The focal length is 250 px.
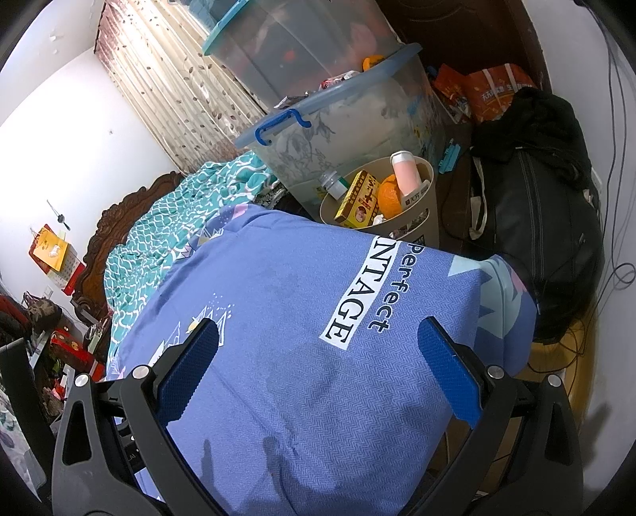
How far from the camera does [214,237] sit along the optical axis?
0.63 m

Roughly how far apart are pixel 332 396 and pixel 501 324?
0.614 ft

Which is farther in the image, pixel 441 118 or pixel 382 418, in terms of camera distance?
pixel 441 118

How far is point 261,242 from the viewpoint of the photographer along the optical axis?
0.46m

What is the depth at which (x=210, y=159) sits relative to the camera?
187.1cm

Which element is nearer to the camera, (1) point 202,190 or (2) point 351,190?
(2) point 351,190

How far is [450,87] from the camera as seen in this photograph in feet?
2.46

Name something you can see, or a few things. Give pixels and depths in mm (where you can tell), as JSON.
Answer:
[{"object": "yellow box", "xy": [358, 201], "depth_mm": 398}, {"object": "small clear bottle", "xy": [333, 183]}, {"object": "pink tube", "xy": [406, 171], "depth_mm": 367}, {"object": "black bag", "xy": [537, 222]}, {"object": "clear storage tub", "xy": [358, 115]}, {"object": "beige bin", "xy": [431, 199], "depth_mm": 337}]

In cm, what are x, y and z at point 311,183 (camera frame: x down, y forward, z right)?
(-19.2, 63.2, -1.7)

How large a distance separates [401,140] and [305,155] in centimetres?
22.8

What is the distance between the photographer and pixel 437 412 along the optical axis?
5.45 inches

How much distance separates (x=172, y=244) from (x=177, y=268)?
49.6 cm

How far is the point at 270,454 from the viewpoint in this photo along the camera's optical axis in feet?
0.54

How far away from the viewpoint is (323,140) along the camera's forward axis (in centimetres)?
48.7

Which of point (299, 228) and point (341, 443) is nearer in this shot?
point (341, 443)

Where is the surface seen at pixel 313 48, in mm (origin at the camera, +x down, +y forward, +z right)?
(-429, 373, -10)

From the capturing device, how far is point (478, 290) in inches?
7.25

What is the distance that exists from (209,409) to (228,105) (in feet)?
5.39
